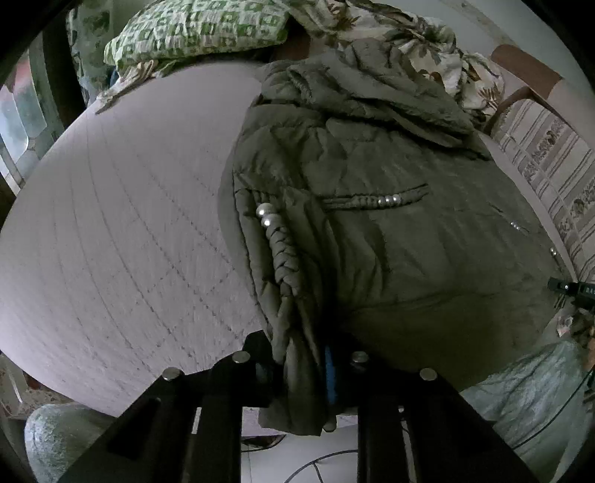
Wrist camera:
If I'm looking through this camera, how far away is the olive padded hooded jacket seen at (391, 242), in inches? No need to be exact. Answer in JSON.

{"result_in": 6}

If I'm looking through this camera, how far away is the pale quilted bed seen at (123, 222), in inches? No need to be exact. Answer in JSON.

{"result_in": 6}

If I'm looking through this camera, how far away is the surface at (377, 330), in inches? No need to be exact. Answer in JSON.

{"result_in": 5}

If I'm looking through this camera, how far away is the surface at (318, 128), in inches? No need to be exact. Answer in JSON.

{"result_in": 8}

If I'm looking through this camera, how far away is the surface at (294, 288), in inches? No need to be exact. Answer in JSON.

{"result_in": 4}

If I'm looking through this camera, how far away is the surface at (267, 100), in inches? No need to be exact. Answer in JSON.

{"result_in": 10}

